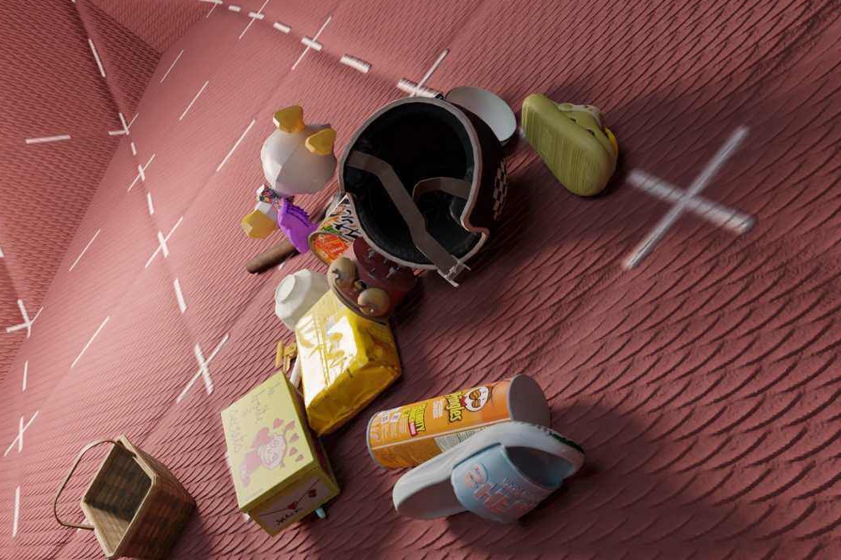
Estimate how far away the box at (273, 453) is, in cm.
105.8
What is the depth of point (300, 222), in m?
1.296
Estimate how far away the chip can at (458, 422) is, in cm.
85.1
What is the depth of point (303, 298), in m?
1.264
